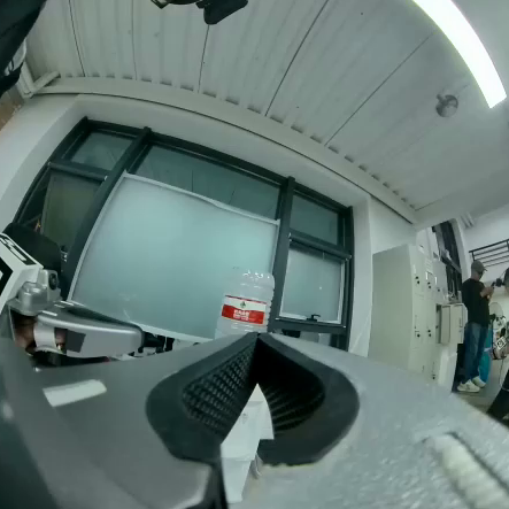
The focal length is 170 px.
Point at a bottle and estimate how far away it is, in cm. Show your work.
Location: (247, 301)
Edges: (223, 302), (269, 311)
Apparent size = sqrt((269 - 223)^2 + (311 - 302)^2) = 47 px
Real size ≈ 21.2 cm
Depth = focal length * real size / apparent size = 170 * 21.2 / 47 = 76.7 cm
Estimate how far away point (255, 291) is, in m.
0.750
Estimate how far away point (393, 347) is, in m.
1.094
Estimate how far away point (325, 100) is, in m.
1.203
